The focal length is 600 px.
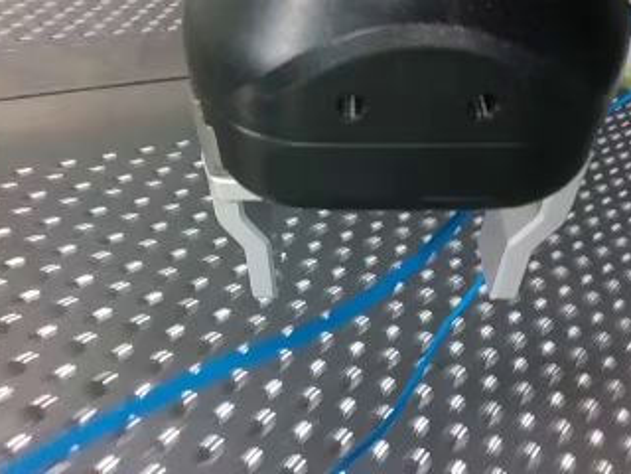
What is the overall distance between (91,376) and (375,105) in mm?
172

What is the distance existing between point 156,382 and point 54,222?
9.8 cm

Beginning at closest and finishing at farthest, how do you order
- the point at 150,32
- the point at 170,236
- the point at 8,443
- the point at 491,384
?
the point at 8,443 → the point at 491,384 → the point at 170,236 → the point at 150,32

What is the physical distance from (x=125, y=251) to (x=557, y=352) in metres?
0.194

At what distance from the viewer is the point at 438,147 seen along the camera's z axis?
82 millimetres

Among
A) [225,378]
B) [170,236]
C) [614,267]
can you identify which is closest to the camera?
[225,378]

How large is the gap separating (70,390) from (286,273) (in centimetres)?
10.1

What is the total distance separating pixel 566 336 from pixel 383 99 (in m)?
0.231

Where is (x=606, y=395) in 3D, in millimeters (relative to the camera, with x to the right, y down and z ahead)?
(123, 67, 248)

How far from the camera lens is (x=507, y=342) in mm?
261

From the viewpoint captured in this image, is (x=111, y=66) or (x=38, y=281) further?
(x=111, y=66)

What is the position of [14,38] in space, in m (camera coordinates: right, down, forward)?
(-0.188, -0.124, 0.388)

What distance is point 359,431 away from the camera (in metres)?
0.213

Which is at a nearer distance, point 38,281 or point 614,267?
point 38,281

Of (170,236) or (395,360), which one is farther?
(170,236)

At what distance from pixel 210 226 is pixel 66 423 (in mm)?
114

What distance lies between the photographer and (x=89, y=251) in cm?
25.7

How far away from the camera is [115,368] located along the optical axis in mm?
215

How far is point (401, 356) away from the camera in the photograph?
9.60 inches

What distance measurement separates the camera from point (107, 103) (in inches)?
13.82

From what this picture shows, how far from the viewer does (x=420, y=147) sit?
0.270 ft

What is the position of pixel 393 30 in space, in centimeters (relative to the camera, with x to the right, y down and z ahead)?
(0.9, -2.4, 7.0)

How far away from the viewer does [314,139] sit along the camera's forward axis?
8.2 cm
